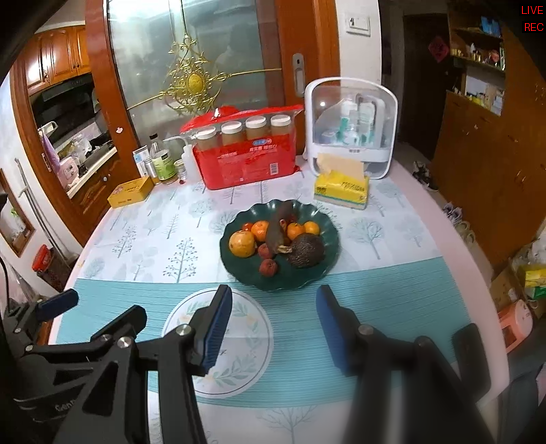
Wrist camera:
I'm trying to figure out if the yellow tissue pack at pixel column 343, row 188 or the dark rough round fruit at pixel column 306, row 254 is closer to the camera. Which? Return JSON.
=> {"value": "dark rough round fruit"}
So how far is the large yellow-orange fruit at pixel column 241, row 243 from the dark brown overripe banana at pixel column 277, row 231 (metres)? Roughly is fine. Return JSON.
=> {"value_m": 0.07}
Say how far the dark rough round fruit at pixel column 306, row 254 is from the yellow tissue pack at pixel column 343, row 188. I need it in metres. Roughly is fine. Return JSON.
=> {"value_m": 0.22}
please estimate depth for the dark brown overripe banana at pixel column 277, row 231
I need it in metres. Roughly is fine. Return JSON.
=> {"value_m": 0.38}
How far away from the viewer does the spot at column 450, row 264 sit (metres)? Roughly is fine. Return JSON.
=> {"value_m": 0.34}
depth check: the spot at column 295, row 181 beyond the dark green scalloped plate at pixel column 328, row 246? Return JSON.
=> {"value": true}
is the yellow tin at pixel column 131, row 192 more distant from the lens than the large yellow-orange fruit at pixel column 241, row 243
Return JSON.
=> {"value": true}
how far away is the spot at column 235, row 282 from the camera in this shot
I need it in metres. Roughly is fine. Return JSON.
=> {"value_m": 0.38}
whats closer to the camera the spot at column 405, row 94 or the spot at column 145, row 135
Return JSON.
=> {"value": "spot at column 145, row 135"}
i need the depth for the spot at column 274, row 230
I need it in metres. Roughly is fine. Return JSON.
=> {"value_m": 0.38}
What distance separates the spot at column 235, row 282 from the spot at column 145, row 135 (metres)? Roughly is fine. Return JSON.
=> {"value_m": 0.70}
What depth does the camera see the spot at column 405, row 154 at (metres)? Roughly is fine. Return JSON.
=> {"value_m": 2.24}
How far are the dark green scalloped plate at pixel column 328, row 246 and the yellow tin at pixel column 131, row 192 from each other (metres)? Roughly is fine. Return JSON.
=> {"value_m": 0.67}
